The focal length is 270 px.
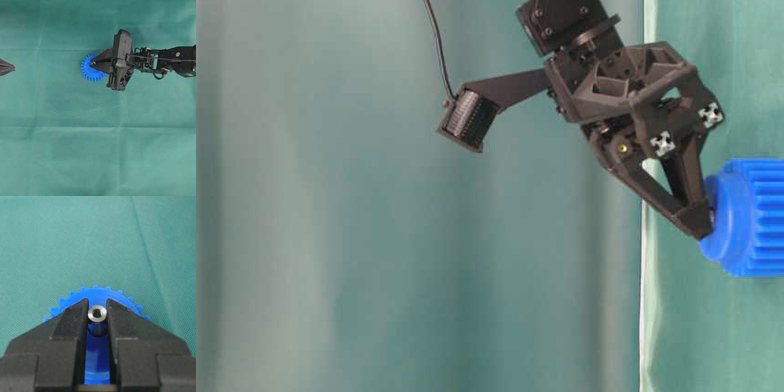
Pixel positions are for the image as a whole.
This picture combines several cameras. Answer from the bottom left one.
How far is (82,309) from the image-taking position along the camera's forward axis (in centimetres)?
12.9

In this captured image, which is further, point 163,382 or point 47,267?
point 47,267

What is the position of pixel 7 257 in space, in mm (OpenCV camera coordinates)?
(-84, -33, 246)

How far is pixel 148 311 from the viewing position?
8.82 inches

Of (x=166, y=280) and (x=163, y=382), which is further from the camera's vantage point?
(x=166, y=280)

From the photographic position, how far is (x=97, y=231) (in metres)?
0.27

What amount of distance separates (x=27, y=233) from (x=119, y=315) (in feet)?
0.57

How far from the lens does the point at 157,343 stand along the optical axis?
0.09m

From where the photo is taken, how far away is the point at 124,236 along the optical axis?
264 millimetres

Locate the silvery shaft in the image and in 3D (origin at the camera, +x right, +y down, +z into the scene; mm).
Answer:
[97, 313], at (0, 11, 144)

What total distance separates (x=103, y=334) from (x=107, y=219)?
154mm

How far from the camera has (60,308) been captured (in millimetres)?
177

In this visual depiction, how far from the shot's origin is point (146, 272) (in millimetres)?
243

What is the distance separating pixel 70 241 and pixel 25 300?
74 millimetres

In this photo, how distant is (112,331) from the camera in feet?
0.37

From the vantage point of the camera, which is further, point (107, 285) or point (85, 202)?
point (85, 202)

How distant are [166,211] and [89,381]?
0.666 ft

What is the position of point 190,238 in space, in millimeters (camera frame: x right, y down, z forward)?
(92, -55, 265)
